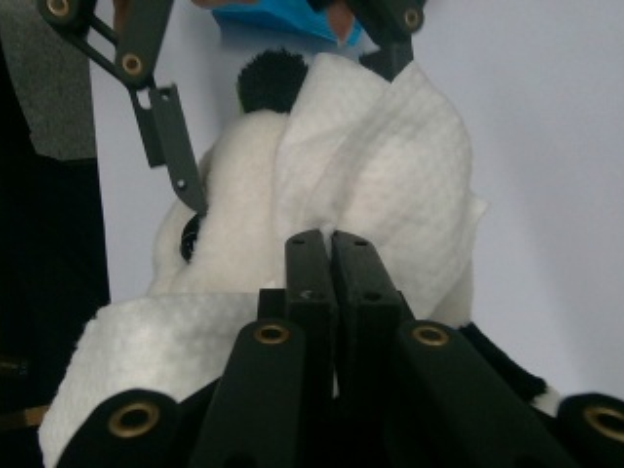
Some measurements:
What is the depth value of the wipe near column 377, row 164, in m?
0.117 meters
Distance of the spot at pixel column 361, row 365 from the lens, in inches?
3.0 inches
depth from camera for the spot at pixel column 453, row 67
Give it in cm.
31.7 centimeters
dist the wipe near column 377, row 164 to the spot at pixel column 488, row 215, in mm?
179 millimeters
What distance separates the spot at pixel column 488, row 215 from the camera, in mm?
271 millimeters
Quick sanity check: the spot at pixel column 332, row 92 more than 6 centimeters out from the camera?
Yes
